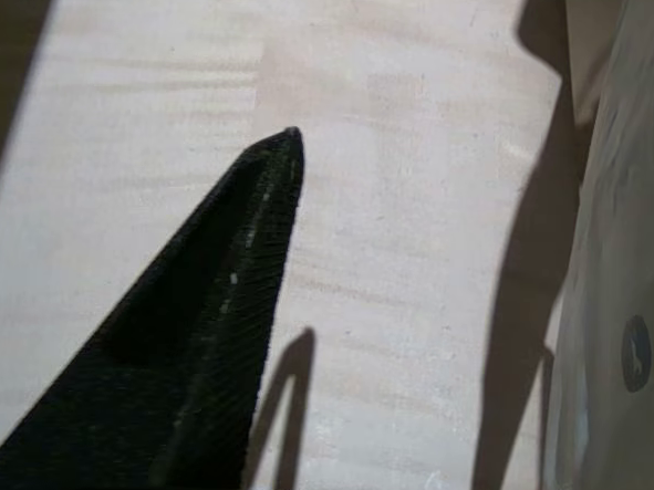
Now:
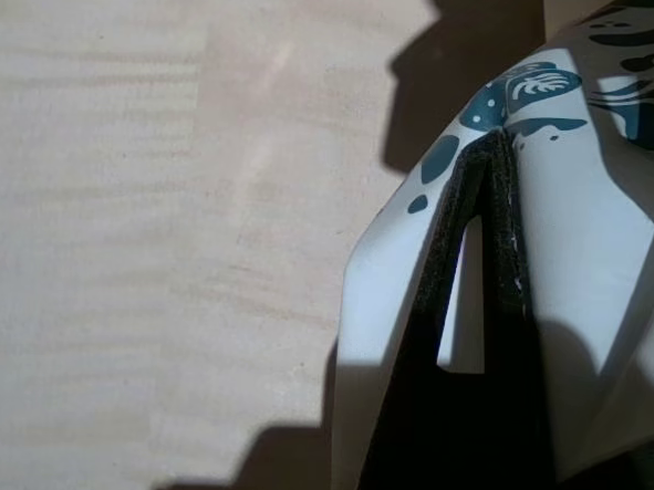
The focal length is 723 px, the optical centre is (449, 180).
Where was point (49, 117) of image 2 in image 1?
[128, 117]
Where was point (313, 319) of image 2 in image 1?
[358, 293]
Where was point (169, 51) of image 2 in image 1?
[231, 61]
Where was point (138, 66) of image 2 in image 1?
[205, 74]
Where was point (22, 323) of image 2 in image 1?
[104, 292]
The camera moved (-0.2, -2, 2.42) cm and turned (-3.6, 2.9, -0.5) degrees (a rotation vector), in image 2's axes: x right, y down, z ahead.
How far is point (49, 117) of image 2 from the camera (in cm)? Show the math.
In image 1: (128, 117)
Lens distortion: small
With the camera's turn undone = (128, 117) rotated by (3.6, -2.9, 0.5) degrees = (81, 66)
Shift in y = 66 - 117 = -51 px
Pixels from centre = 66 - 180 = -114 px
Depth = (focal length * move down - pixels from centre * move ahead) / shift = (723 * (-2) - (-114) * 2.42) / (-51) = (-1446 - (-275.88)) / (-51) = -1170.12 / (-51) = 22.9 cm
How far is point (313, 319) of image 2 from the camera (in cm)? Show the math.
In image 1: (358, 293)
Lens distortion: small
With the camera's turn undone = (358, 293) rotated by (3.6, -2.9, 0.5) degrees = (321, 247)
Shift in y = 247 - 319 = -72 px
Pixels from centre = 247 - 180 = 67 px
Depth = (focal length * move down - pixels from centre * move ahead) / shift = (723 * (-2) - 67 * 2.42) / (-72) = (-1446 - 162.14) / (-72) = -1608.14 / (-72) = 22.3 cm
